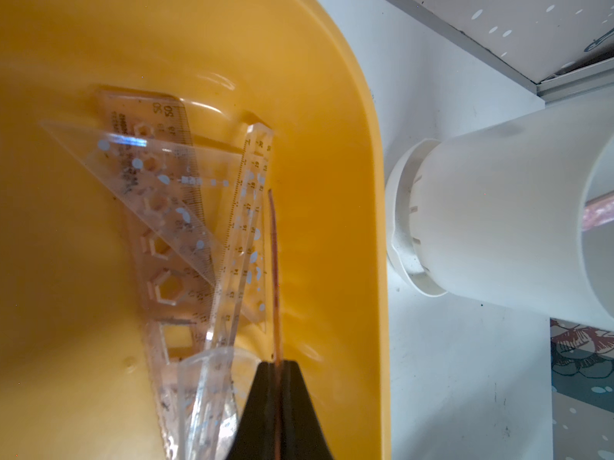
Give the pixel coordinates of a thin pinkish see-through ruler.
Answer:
(274, 259)

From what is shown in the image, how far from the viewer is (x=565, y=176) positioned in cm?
12.6

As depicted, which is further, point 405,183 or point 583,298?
point 405,183

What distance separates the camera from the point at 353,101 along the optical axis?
0.096 metres

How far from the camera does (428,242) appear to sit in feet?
0.591

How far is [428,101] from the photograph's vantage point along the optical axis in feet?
0.822

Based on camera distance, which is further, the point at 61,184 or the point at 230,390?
the point at 230,390

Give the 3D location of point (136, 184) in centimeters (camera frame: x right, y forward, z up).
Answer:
(-6.8, 9.6, 1.7)

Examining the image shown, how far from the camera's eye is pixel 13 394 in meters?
0.079

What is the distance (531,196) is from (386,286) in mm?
89

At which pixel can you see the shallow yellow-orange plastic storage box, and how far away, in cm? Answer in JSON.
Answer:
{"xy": [353, 119], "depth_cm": 9.9}

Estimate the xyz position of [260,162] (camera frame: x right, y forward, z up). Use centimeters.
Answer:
(-2.4, 12.6, 3.2)

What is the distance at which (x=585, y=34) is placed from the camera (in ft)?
1.323

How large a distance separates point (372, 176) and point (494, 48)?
425 mm

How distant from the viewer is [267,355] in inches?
5.26

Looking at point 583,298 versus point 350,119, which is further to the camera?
point 583,298

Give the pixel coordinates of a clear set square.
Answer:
(137, 179)

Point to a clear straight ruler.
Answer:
(250,222)

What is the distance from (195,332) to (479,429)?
35.3 cm

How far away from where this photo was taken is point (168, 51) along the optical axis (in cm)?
9.2

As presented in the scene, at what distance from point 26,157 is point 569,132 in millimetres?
225
